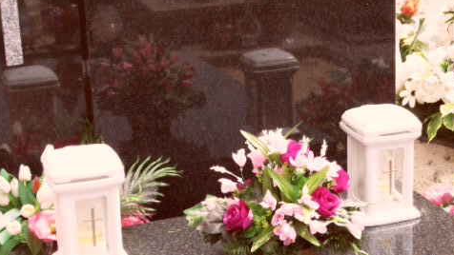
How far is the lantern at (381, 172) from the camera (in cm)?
218.2
